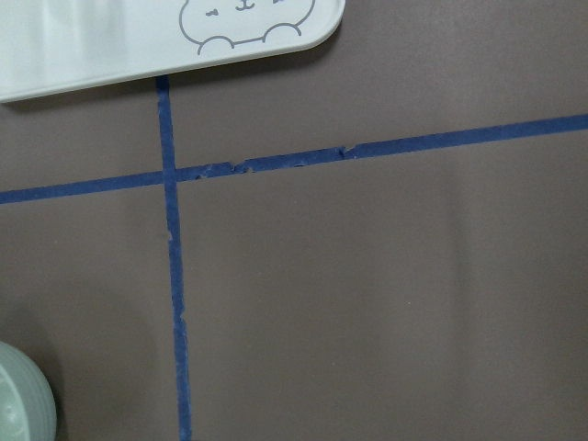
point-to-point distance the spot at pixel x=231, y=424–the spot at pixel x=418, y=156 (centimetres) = 22.9
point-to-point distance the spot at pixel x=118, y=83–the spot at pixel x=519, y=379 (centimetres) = 35.7
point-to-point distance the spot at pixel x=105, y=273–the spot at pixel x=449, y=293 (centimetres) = 25.2
